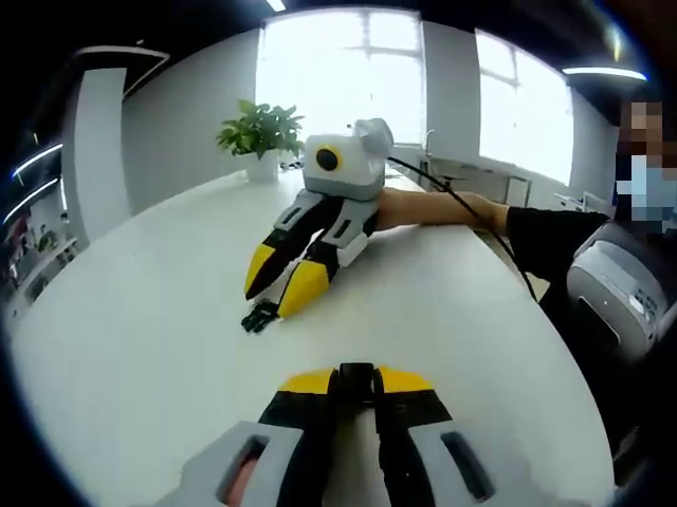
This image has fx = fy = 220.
distance camera the potted plant at (x=260, y=134)
Options: 152.9 cm | 70.5 cm
70.5 cm

Can you see whether the spot at pixel (x=236, y=217) or the white table at (x=159, y=317) is farther from the camera?
Options: the spot at pixel (x=236, y=217) | the white table at (x=159, y=317)
the spot at pixel (x=236, y=217)

Which is further into the scene, the spot at pixel (x=369, y=218) or the spot at pixel (x=161, y=226)?
Options: the spot at pixel (x=161, y=226) | the spot at pixel (x=369, y=218)
the spot at pixel (x=161, y=226)

For the log: distance between the potted plant at (x=260, y=134) and the white table at (x=159, y=317)?
Options: 174.8 cm | 79.6 cm
79.6 cm

Calculate the distance from the spot at pixel (x=420, y=198) to the spot at pixel (x=161, y=226).
Options: 24.0 cm | 87.7 cm | 37.0 cm | 57.0 cm
57.0 cm

